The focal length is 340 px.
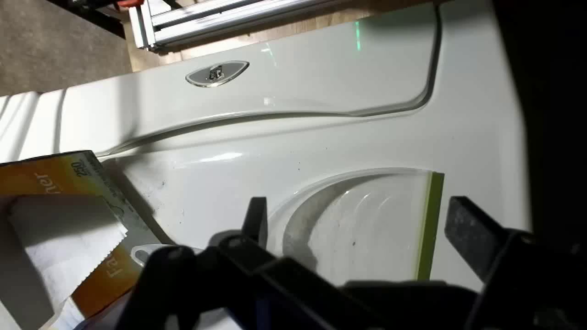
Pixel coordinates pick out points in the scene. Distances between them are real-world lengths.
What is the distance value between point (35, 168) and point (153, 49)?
9.35 inches

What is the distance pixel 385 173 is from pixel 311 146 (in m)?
0.085

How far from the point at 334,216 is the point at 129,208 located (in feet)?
0.857

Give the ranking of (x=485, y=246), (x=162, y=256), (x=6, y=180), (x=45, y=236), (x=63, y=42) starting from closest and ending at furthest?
(x=162, y=256) < (x=485, y=246) < (x=6, y=180) < (x=45, y=236) < (x=63, y=42)

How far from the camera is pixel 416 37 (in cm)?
36.5

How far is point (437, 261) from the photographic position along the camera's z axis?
0.355 metres

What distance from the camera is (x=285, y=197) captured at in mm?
392

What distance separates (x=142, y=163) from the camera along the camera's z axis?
0.441m

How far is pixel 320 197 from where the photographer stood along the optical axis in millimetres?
381

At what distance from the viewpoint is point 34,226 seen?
0.419m

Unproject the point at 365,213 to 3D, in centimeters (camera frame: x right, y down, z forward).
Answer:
(7.7, 5.1, 37.0)

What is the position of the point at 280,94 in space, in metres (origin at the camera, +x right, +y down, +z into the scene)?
(-0.018, -0.087, 0.401)

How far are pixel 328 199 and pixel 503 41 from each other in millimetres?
241

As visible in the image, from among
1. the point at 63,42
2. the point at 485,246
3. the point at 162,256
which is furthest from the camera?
the point at 63,42

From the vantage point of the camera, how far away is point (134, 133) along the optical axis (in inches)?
17.99

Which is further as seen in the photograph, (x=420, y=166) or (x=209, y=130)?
(x=209, y=130)

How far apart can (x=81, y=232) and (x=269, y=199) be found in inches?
9.72

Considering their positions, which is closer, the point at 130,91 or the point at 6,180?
the point at 6,180

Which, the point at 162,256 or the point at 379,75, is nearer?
the point at 162,256

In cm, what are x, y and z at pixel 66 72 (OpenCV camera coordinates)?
(-92.6, -38.5, 136.3)

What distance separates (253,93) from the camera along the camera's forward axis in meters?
0.413

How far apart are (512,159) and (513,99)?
0.059 meters

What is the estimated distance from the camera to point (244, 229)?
0.421 ft
